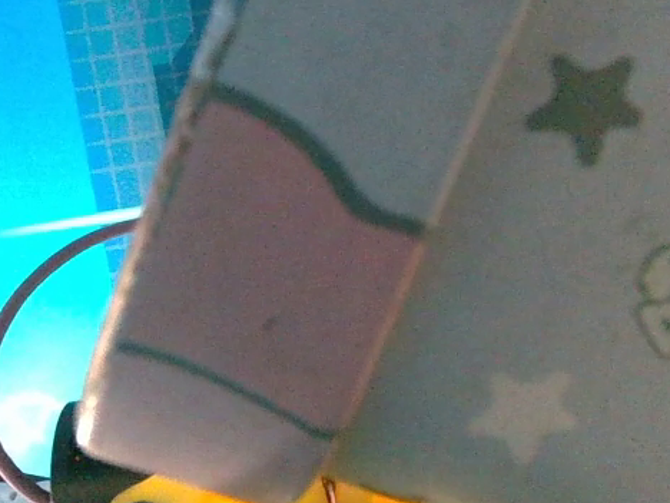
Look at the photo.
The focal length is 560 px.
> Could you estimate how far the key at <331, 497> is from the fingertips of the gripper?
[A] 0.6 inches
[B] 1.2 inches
B
